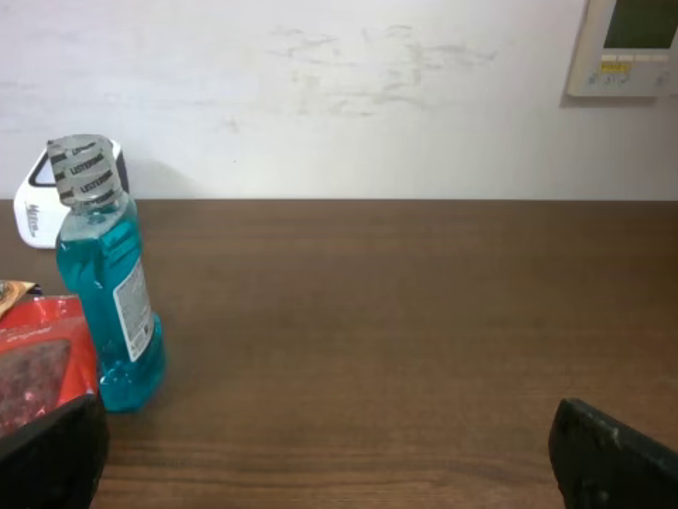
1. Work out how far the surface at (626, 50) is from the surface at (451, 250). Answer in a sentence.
A string stretched from the surface at (626, 50) to the surface at (451, 250) would measure 0.337 m.
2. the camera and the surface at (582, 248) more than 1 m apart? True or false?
false
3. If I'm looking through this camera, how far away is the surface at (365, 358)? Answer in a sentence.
Along the camera's viewing axis, the surface at (365, 358) is 0.357 m out.
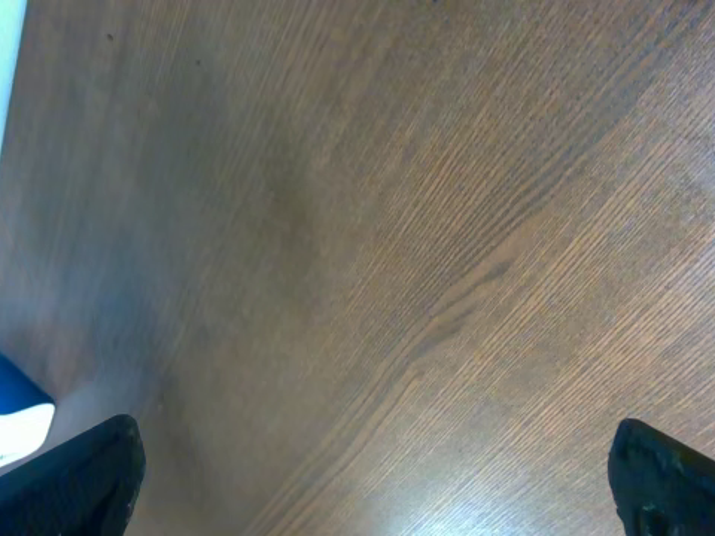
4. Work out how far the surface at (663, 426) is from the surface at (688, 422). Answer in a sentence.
A string stretched from the surface at (663, 426) to the surface at (688, 422) would measure 0.014 m.
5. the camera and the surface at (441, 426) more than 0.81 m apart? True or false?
false
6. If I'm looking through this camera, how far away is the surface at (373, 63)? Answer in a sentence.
Along the camera's viewing axis, the surface at (373, 63) is 0.294 m out.
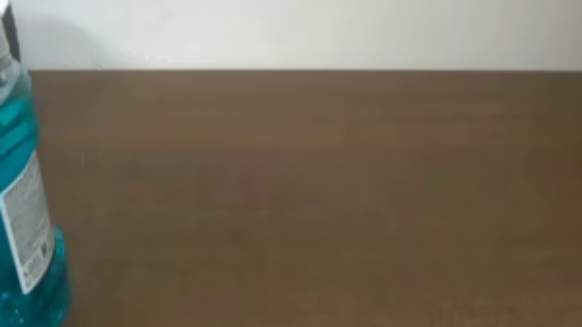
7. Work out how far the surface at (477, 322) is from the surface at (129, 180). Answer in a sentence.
A string stretched from the surface at (477, 322) to the surface at (129, 180) would measure 0.254 m.
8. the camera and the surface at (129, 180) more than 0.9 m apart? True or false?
false
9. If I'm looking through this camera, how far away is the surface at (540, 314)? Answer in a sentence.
Along the camera's viewing axis, the surface at (540, 314) is 0.344 m out.
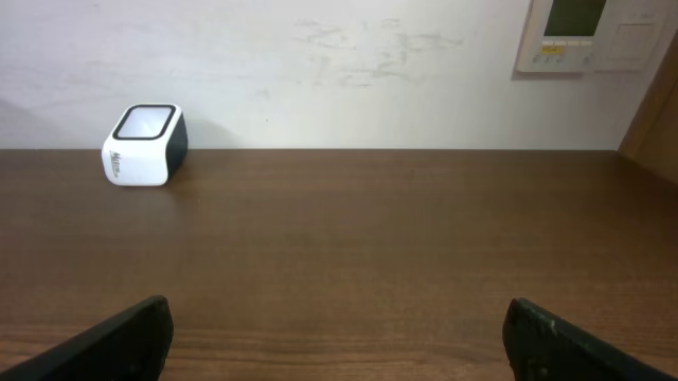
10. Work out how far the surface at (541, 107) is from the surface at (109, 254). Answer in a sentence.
A string stretched from the surface at (541, 107) to the surface at (109, 254) would measure 0.696 m.
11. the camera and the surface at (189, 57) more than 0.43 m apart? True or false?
true
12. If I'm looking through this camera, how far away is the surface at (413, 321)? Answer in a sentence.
Along the camera's viewing axis, the surface at (413, 321) is 0.298 m out.
